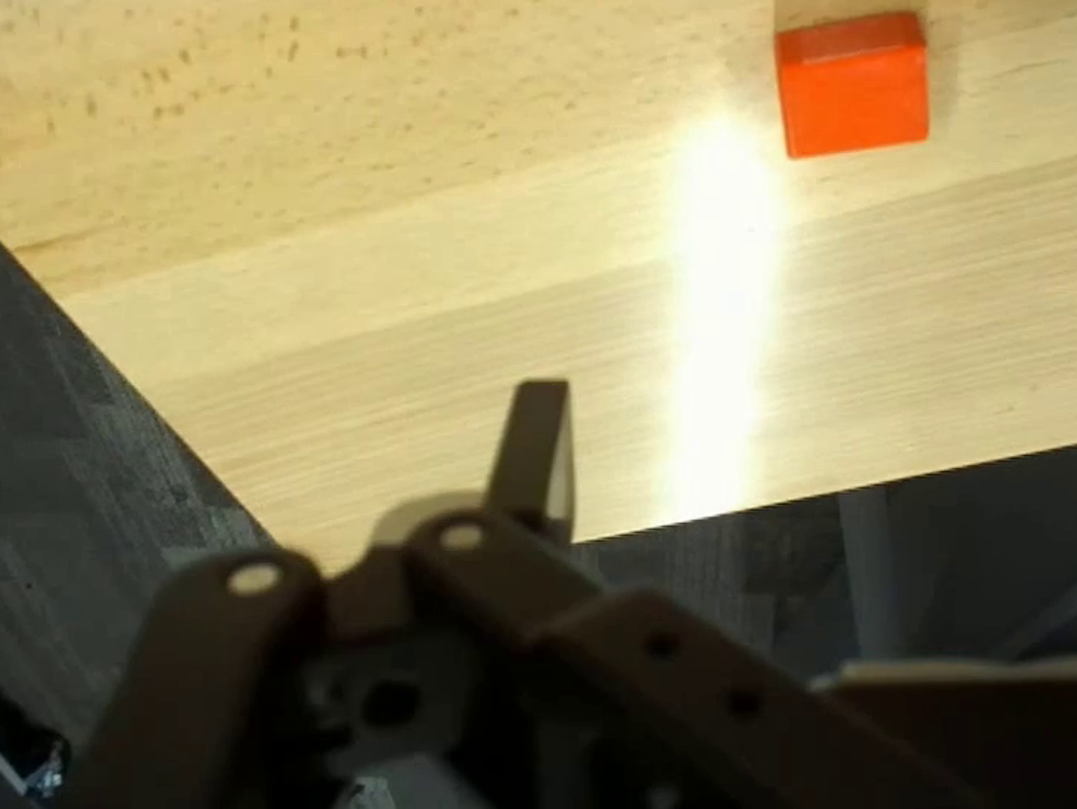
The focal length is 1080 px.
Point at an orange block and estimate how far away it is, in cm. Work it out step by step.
Pixel: (852, 65)
Edges: (779, 95), (925, 73)
Apparent size = √((925 - 779)² + (95 - 73)²) = 148 px
Physical size ≈ 3.7 cm
Depth = focal length · physical size / apparent size = 1080 · 3.7 / 148 = 27.0 cm
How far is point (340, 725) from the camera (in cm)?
11.1
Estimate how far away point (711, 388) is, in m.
0.37
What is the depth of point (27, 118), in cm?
30.1
